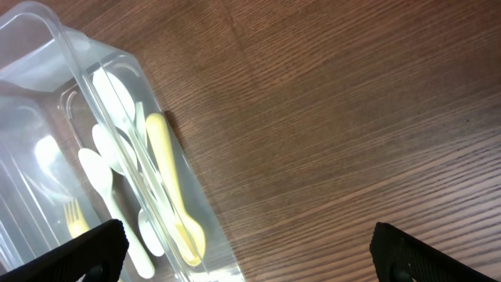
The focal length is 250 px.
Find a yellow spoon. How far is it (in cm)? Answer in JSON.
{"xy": [157, 130], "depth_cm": 24.7}
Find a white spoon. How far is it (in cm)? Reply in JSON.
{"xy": [98, 171], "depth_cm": 26.6}
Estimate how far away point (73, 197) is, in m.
0.292
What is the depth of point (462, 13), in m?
0.202
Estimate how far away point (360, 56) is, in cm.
21.9
